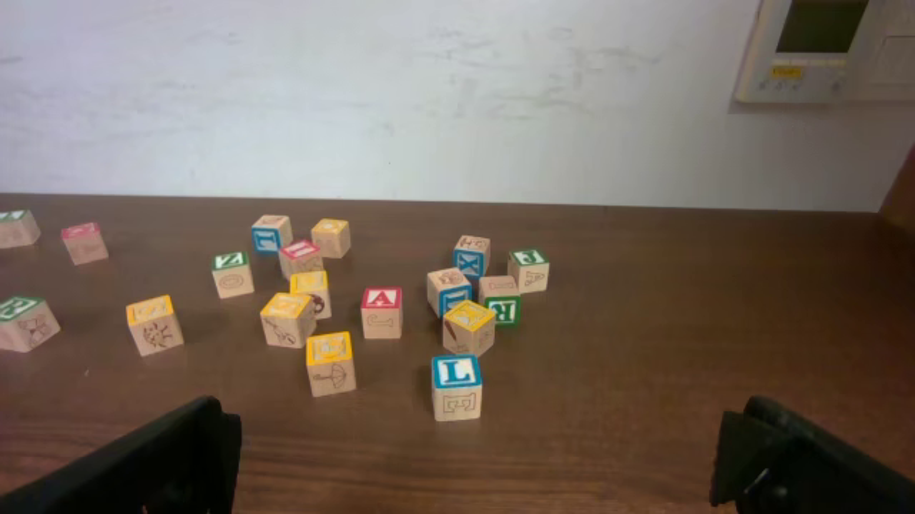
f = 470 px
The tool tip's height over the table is 6.7 inches.
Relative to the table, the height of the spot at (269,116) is 4.4 inches.
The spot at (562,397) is 0.0 inches above the table.
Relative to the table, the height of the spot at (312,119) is 4.2 inches.
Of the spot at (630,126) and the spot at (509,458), the spot at (630,126) is higher.
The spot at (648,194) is 0.6 inches above the table.
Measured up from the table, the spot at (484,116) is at 4.5 inches.
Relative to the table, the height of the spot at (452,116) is 4.5 inches.
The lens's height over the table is 9.7 inches.
